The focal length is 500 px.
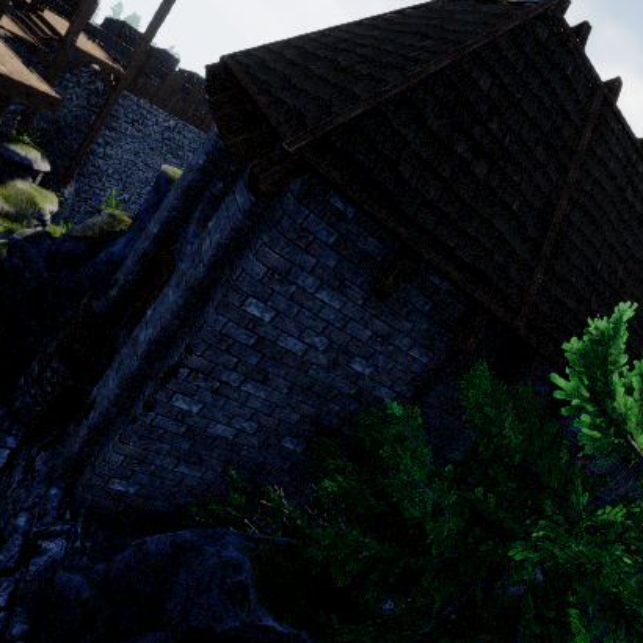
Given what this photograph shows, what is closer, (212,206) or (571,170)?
(571,170)

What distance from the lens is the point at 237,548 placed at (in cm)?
420

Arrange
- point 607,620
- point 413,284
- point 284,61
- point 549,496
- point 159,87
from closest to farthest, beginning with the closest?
point 607,620
point 549,496
point 413,284
point 284,61
point 159,87

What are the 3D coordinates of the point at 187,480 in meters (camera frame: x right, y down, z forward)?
(-1.74, 2.15, 6.78)

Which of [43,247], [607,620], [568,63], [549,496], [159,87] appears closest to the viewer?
[607,620]

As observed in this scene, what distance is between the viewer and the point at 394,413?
4091mm

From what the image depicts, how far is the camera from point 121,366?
6.89 metres

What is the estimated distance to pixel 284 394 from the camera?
6.42 metres

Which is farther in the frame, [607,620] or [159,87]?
[159,87]

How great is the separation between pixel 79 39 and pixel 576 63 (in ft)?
76.5

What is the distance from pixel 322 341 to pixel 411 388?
160cm

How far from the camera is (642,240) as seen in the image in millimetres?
7663

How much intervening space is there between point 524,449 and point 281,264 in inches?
124

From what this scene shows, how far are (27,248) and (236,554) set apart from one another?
9.63 meters

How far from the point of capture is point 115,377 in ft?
22.6

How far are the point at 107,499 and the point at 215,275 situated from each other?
3.24 metres

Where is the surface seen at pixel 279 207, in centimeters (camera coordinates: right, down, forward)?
(-40, -117, 550)

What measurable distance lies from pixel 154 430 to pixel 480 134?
202 inches

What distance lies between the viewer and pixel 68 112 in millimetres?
25378

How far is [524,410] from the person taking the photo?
5606 millimetres

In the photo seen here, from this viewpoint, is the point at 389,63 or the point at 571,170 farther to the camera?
the point at 571,170

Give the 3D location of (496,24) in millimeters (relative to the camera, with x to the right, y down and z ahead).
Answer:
(2145, -3559, 6162)

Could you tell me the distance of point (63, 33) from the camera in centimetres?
2227
